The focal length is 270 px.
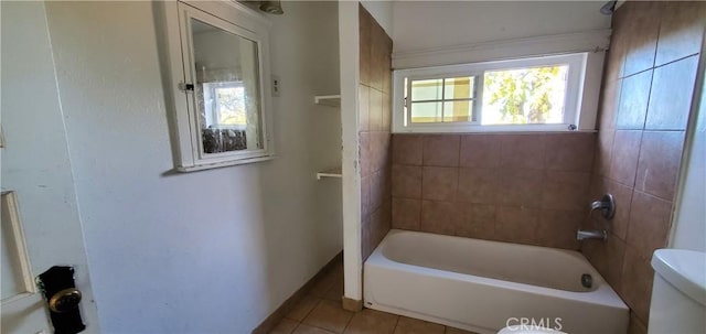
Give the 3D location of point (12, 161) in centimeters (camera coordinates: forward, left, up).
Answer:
(47, 59, 1)

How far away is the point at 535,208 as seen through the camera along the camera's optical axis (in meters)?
1.99

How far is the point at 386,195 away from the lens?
7.28ft

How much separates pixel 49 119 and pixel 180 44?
644 millimetres

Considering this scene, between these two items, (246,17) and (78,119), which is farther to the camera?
(246,17)

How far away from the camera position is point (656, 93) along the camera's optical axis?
1.22m

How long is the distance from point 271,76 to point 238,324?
4.44ft

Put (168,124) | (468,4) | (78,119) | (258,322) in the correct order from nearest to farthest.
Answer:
(78,119) → (168,124) → (258,322) → (468,4)

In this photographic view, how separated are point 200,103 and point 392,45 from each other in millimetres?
1519

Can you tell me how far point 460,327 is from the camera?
5.49ft

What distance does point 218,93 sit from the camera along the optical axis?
1.24 metres

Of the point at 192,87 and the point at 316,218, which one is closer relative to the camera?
the point at 192,87

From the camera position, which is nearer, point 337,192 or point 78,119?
point 78,119

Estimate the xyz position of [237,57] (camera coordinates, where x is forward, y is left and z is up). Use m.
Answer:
(1.34, 0.56, 0.53)

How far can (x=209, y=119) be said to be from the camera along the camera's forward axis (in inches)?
47.1

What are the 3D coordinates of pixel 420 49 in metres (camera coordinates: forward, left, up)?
(2.07, -0.51, 0.89)

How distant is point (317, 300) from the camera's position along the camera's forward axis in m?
1.97

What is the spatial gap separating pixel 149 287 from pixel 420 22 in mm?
2234

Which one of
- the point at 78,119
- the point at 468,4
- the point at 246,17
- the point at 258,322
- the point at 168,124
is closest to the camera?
the point at 78,119

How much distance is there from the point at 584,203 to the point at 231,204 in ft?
7.34

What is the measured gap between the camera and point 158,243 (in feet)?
3.41

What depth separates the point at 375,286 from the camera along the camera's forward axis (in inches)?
71.8

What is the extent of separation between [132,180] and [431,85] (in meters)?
2.00
